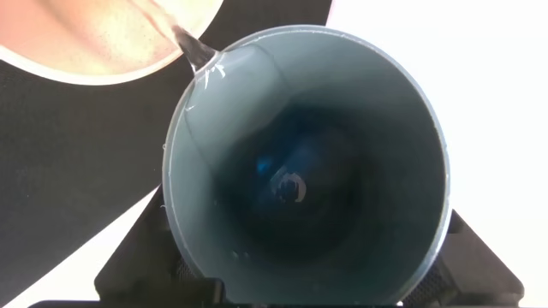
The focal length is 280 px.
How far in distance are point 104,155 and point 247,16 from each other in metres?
0.20

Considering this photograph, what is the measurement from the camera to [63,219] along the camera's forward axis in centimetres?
27.0

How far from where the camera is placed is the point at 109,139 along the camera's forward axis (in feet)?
0.86

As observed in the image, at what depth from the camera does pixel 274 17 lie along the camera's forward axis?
31.8cm

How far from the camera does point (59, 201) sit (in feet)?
0.85

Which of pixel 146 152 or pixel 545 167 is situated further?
pixel 545 167

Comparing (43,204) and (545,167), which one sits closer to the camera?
(43,204)

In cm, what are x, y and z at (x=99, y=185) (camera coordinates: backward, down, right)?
(-27.7, 2.8, -17.3)

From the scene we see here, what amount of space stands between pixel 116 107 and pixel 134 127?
0.088ft

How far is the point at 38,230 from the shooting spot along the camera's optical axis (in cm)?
25.9

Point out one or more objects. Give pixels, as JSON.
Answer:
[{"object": "cream cup", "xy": [86, 34]}]

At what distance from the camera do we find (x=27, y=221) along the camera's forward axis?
0.819 feet

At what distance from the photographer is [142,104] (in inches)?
10.49

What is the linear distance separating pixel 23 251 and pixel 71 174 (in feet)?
0.29

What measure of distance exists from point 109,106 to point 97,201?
103 millimetres

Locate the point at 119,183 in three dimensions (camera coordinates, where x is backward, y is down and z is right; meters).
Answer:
(-0.290, 0.028, -0.160)

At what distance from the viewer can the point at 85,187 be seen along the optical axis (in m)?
0.27
